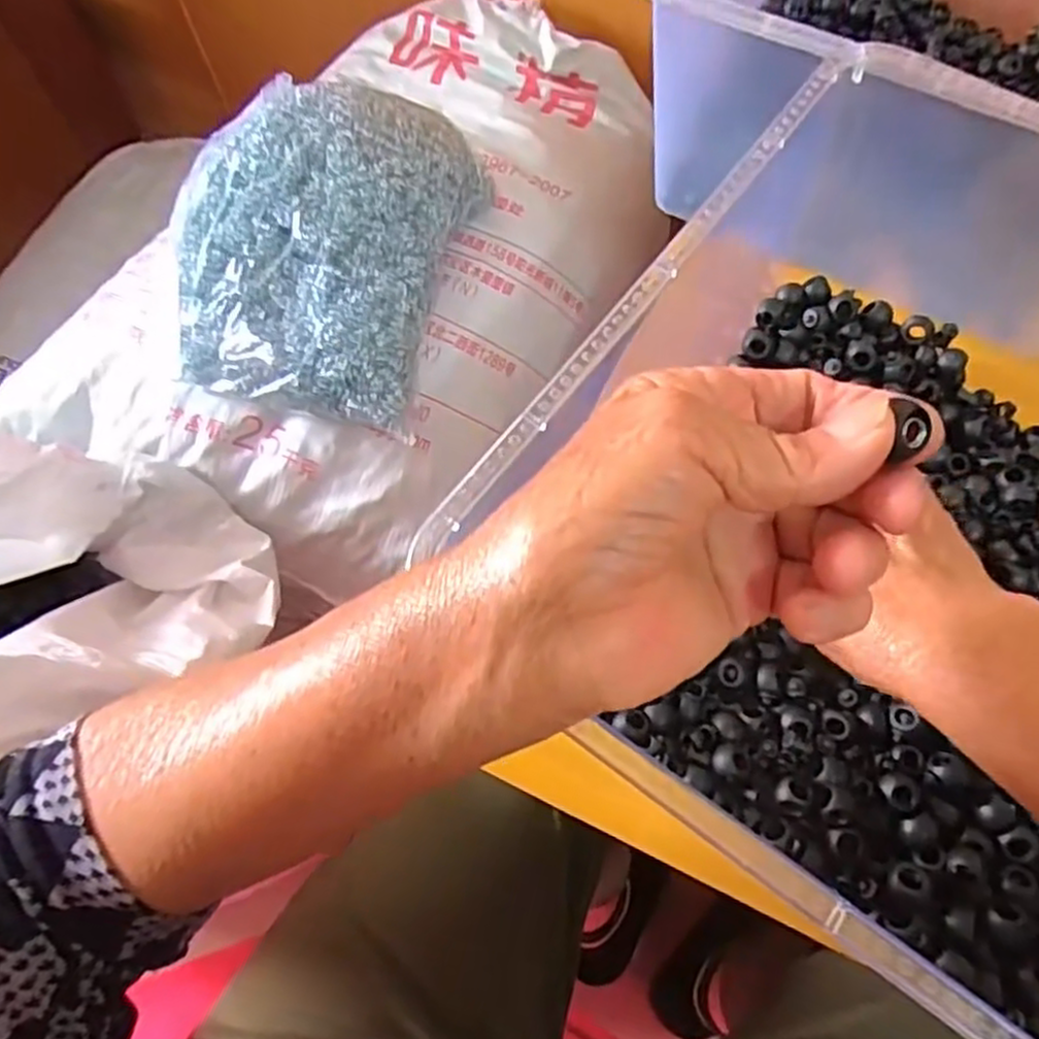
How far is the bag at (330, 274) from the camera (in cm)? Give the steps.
Edge pixels: (364, 84), (242, 400)
Actual size: about 22.0 cm
Size in the image = sqrt((364 - 242)^2 + (400 - 84)^2) = 339 px
Focal length: about 750 px
Distance from the camera = focal length * actual size / size in the image = 750 * 22.0 / 339 = 48.7 cm
